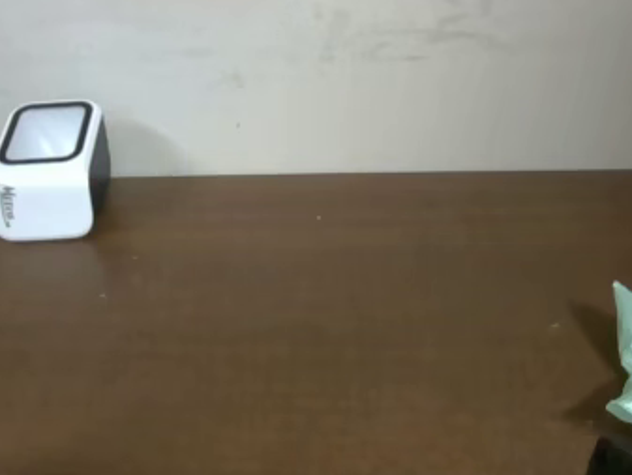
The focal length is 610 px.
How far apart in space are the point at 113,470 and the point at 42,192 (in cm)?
28.0

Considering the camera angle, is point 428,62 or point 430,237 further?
point 428,62

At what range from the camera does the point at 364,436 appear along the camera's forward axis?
1.068 feet

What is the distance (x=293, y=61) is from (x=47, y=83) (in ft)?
0.813

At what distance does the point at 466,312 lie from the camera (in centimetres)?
42.3

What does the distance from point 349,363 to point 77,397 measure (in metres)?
0.165

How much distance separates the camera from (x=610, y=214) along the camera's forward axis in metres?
0.549

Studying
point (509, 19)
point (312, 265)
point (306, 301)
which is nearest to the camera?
point (306, 301)

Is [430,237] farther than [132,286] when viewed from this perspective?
Yes

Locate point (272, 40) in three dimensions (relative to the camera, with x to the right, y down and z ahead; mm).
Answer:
(-41, -187, 577)

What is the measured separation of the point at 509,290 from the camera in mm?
446

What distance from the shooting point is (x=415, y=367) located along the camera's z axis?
37.4cm

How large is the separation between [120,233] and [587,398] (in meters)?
0.382

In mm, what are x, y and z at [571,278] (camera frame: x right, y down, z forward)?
(186, 30, 458)

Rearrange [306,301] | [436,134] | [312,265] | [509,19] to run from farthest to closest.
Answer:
[436,134]
[509,19]
[312,265]
[306,301]

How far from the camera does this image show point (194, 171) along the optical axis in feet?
2.099

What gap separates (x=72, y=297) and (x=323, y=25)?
1.093 ft

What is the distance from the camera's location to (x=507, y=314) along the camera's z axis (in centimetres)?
42.1

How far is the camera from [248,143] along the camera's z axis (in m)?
0.625

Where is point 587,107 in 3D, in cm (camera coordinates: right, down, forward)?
(26.3, -12.6, 61.1)

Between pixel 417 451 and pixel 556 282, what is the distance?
0.201 meters

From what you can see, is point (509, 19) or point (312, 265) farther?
point (509, 19)

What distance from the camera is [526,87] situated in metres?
0.600
